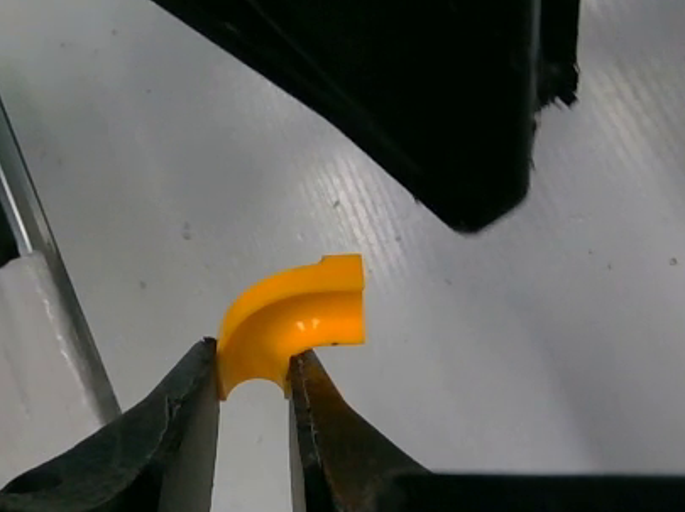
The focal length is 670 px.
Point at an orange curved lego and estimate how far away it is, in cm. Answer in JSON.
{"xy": [303, 308], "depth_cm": 13.3}
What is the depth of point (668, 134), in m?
0.258
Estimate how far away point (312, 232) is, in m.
0.321
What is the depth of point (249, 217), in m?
0.335
